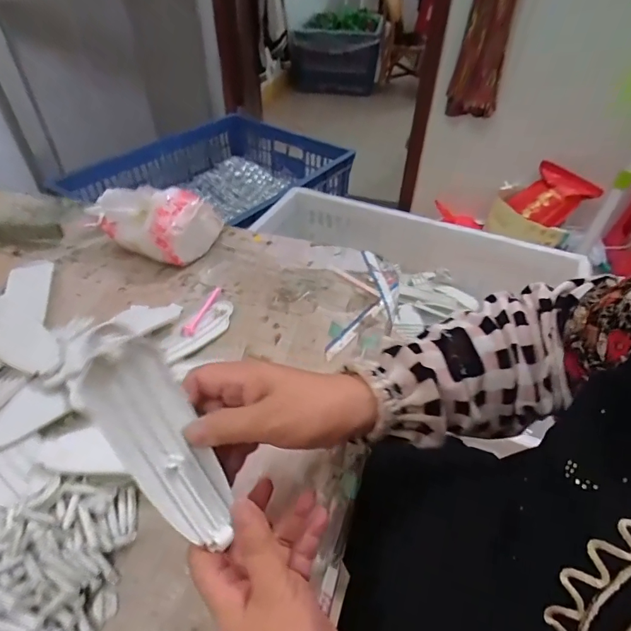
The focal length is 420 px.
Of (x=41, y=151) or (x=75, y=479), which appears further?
(x=41, y=151)

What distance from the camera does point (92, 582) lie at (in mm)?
309

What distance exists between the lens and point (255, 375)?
28.3 centimetres

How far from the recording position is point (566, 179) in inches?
71.10

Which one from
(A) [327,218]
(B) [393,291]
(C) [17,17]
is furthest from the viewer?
(C) [17,17]

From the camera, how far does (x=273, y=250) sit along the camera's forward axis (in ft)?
2.069

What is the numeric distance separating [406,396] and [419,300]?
0.759 meters

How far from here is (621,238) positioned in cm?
187.5

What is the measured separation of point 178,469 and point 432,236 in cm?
104.1

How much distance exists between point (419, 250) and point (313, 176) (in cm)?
61.9

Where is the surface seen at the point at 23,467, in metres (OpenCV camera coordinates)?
(-0.249, 0.130, 0.357)

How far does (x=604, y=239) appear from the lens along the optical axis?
1840 mm

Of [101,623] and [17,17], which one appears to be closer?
[101,623]

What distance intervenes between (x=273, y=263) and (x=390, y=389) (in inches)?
14.11

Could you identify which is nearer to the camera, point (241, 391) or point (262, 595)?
point (262, 595)

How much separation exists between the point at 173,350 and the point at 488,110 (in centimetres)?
186.4

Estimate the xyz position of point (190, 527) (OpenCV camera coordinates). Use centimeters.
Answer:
(-7.9, 13.4, 26.4)

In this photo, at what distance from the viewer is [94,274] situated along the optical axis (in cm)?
59.1

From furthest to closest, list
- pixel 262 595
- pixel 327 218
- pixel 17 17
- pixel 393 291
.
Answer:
1. pixel 17 17
2. pixel 327 218
3. pixel 393 291
4. pixel 262 595

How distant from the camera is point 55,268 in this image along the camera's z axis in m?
0.609

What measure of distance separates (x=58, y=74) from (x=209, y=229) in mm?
1682

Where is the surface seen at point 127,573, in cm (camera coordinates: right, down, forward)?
(-14.4, 19.8, 32.0)

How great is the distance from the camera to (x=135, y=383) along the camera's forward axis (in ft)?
0.845
